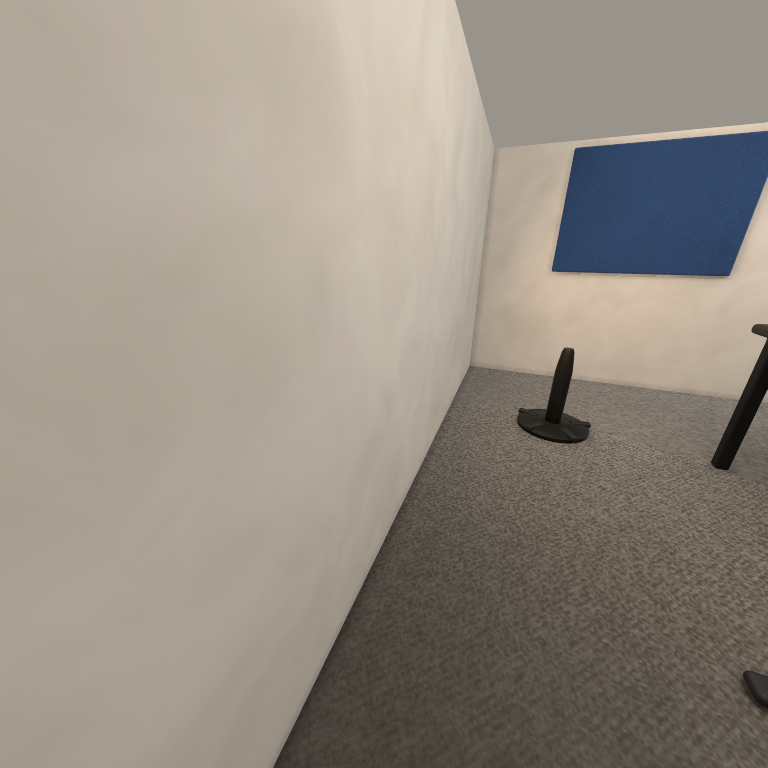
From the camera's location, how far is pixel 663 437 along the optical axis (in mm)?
2086

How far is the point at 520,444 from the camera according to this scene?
6.524 ft

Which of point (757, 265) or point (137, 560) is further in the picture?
point (757, 265)

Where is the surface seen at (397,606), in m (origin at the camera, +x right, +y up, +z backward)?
(0.044, -0.729, -1.064)

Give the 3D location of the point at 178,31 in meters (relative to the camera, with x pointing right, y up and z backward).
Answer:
(-0.205, 0.351, -0.323)

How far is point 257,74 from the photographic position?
16.45 inches

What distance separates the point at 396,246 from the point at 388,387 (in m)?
0.436

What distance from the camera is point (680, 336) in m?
2.660

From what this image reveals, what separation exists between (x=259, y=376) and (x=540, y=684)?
42.95 inches

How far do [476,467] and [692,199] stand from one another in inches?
100.11

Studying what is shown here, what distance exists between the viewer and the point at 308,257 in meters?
0.574

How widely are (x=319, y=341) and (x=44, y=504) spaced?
44.4cm

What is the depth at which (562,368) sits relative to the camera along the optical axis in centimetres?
201.8

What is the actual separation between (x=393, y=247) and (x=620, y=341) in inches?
109.17

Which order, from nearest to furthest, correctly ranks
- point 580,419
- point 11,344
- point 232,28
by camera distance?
1. point 11,344
2. point 232,28
3. point 580,419

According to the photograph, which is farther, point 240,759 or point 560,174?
point 560,174

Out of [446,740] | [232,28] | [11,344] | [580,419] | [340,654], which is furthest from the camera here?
[580,419]

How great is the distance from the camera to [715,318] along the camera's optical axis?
2.540m

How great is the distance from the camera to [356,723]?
79.7cm

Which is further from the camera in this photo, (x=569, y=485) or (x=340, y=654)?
(x=569, y=485)

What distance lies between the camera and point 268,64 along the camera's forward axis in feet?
1.416

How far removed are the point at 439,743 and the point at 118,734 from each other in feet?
2.418

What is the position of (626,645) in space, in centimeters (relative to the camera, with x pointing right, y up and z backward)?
(72.1, -77.7, -96.5)
